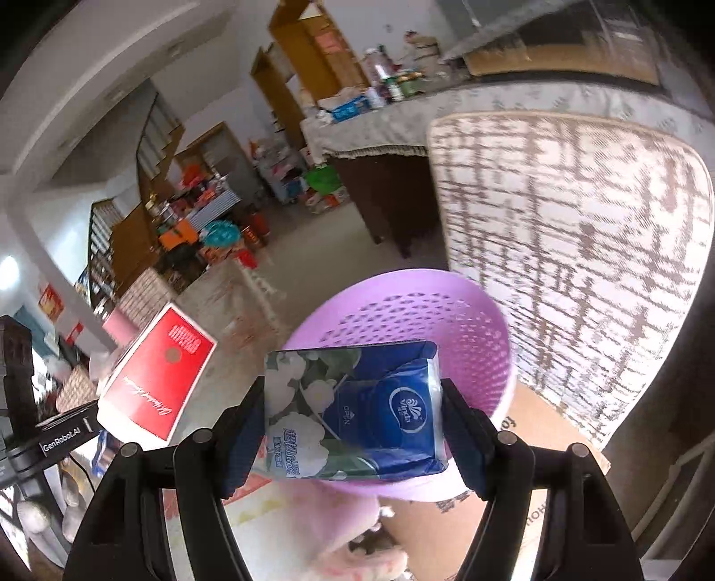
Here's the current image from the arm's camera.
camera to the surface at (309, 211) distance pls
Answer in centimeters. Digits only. 318.2
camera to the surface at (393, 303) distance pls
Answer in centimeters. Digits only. 30.7
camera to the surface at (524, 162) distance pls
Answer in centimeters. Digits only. 23.9
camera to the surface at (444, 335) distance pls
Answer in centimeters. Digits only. 30.9
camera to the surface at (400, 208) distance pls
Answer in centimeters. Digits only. 148.2
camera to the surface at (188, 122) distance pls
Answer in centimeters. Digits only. 328.0
